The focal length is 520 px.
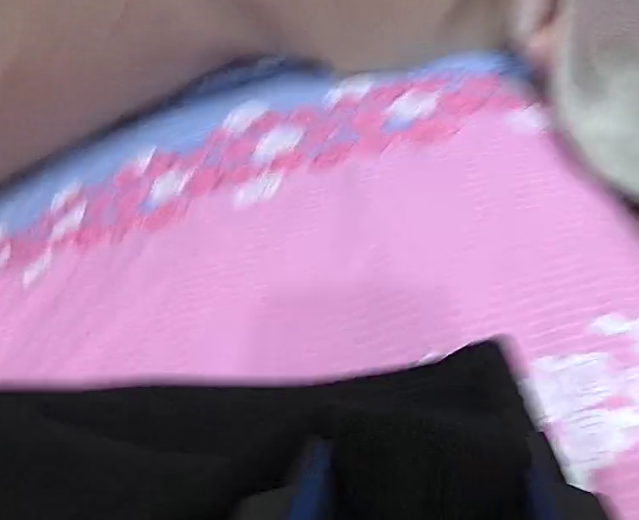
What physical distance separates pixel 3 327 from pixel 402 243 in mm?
310

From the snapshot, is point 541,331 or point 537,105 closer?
point 541,331

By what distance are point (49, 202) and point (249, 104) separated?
23.2cm

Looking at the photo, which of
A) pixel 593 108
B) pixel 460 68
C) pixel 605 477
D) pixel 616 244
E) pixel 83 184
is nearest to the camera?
pixel 605 477

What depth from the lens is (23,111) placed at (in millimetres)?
455

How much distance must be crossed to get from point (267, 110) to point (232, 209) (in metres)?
0.140

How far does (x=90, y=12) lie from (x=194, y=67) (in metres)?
0.125

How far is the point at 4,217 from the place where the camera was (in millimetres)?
522

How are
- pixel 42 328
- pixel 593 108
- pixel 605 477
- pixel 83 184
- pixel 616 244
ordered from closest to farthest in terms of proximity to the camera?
pixel 605 477, pixel 616 244, pixel 593 108, pixel 42 328, pixel 83 184

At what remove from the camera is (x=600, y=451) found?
0.520 feet

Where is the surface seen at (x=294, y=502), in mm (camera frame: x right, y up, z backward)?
(-6, -48, -97)

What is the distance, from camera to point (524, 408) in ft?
0.559

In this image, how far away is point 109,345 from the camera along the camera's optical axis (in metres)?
0.292

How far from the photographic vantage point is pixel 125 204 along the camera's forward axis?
42.3cm

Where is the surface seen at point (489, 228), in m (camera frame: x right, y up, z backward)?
(0.091, 0.018, -0.270)

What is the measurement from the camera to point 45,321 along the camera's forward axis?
33.8cm

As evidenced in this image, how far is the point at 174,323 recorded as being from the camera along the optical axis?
28.8cm

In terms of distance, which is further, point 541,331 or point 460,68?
point 460,68

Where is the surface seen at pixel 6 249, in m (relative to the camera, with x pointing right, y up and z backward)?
(-0.320, 0.019, -0.463)

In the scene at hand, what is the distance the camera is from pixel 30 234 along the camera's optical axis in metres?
0.460

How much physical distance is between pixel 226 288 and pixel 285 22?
26.3 cm

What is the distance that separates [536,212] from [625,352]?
105mm

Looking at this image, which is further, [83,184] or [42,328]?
[83,184]
